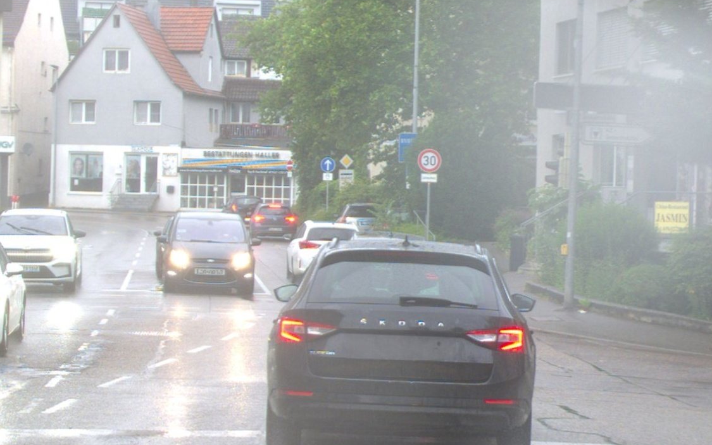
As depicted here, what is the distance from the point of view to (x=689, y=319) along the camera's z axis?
39.0m

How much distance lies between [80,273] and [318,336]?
30.3 metres

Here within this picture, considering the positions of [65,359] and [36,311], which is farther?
[36,311]

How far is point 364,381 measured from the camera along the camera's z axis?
1326 centimetres

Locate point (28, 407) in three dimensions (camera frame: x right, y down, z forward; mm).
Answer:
(-2763, 1551, 18309)

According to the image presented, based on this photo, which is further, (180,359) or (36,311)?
(36,311)

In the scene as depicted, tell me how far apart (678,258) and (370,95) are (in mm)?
20745

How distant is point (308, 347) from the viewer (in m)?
13.4

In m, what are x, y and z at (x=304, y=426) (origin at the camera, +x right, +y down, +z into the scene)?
(-0.32, 1.24, 13.32)

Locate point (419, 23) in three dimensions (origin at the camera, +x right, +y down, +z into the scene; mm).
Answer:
(1999, -6189, 67974)

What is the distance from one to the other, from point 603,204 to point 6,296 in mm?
22866

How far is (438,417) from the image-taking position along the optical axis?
13.2 m

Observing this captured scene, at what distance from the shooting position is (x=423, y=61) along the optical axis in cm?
6882

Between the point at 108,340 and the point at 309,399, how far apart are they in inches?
592

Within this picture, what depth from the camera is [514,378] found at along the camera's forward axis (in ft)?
43.6

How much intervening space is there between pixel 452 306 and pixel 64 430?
4167mm

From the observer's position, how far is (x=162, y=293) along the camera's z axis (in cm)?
4141

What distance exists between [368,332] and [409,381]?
386 mm

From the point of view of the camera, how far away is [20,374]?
72.8 feet

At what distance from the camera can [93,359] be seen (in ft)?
80.3
